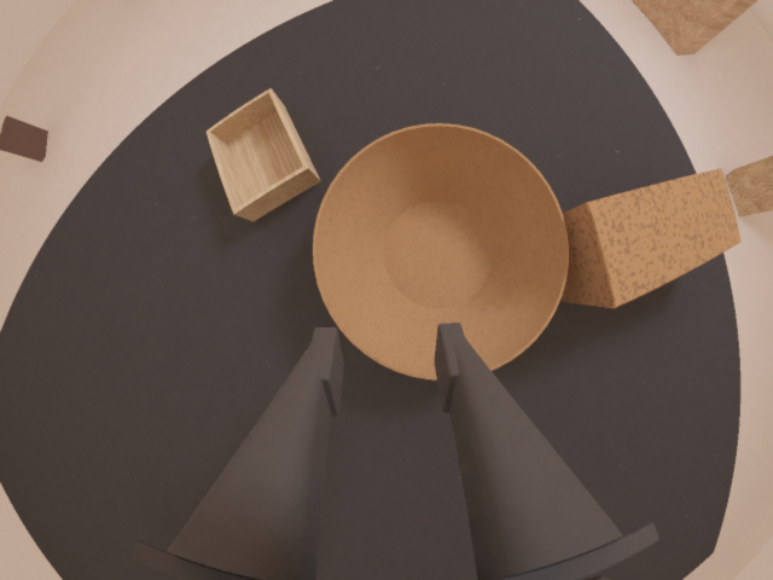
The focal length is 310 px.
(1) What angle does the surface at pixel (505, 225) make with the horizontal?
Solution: around 48°
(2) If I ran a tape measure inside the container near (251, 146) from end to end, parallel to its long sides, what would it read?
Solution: around 6.3 cm
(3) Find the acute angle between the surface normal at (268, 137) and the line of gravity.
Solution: around 0°
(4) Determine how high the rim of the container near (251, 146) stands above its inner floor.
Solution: around 2.2 cm
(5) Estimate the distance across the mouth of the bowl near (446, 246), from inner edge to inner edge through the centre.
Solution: around 12.0 cm
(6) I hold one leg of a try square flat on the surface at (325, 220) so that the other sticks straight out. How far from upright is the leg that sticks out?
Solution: around 65°
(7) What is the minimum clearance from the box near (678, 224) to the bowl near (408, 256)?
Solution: around 0.5 cm
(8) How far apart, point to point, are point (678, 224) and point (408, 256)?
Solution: around 15.7 cm
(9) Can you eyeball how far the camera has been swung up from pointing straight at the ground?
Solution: around 5°
